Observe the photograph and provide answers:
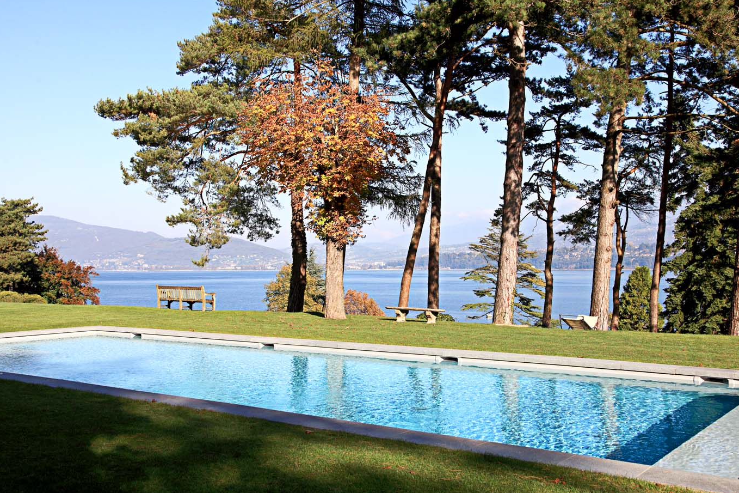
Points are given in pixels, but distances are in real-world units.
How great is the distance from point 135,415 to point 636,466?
4.62 meters

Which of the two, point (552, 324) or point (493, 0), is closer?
point (493, 0)

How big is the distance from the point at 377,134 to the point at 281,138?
100 inches

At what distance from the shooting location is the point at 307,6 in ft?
62.5

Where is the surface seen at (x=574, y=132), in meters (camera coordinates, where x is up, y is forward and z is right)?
(4.89, 26.02, 8.80)

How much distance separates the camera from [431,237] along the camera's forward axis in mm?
20619

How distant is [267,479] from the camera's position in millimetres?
4219

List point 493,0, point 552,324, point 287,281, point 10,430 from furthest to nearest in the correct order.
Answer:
point 287,281 → point 552,324 → point 493,0 → point 10,430

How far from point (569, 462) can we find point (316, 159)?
12.1 m

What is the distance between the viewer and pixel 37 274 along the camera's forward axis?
3681 centimetres

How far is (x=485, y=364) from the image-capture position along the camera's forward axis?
1064cm

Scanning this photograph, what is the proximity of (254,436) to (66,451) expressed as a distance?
1483 mm

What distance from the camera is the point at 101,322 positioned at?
1599 cm

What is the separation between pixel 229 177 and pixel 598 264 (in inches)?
469

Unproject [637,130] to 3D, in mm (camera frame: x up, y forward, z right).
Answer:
(3551, 18556, 8207)

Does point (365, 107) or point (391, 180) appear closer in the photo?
point (365, 107)

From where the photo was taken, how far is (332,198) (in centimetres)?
1671

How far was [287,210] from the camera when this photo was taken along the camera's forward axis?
880 inches

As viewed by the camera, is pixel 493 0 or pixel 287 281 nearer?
pixel 493 0

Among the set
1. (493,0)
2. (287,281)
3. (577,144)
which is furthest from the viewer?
(287,281)

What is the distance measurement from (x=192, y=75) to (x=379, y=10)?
7.47 m

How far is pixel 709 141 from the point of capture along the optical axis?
22.9 m

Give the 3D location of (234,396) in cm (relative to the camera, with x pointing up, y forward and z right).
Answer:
(-224, 913, -202)
